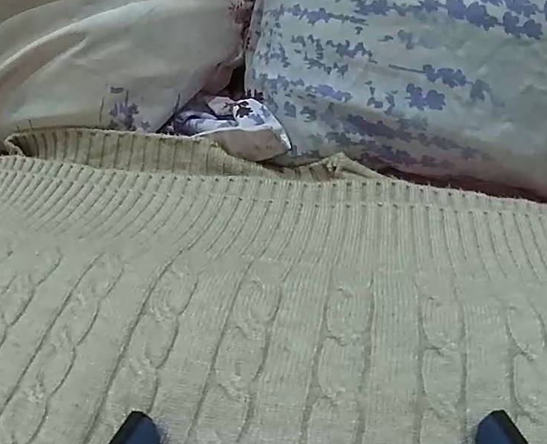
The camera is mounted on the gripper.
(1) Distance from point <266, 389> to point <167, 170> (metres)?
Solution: 0.14 m
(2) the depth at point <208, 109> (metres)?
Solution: 0.25 m
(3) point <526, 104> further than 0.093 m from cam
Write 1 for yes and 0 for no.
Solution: 1
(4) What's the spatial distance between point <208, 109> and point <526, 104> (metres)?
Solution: 0.16 m
